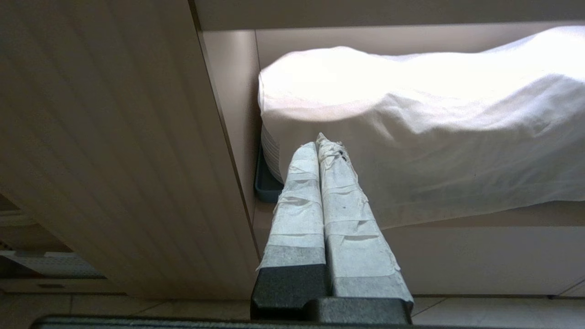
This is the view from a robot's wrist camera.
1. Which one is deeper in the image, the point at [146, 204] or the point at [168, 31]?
the point at [146, 204]
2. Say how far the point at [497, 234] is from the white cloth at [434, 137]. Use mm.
270 millimetres
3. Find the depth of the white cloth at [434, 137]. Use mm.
479 millimetres
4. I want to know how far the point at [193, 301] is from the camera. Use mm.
878 millimetres
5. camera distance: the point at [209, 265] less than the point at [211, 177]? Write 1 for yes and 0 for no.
0
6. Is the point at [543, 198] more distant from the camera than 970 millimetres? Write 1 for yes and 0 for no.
0
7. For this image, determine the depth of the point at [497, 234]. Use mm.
576 millimetres
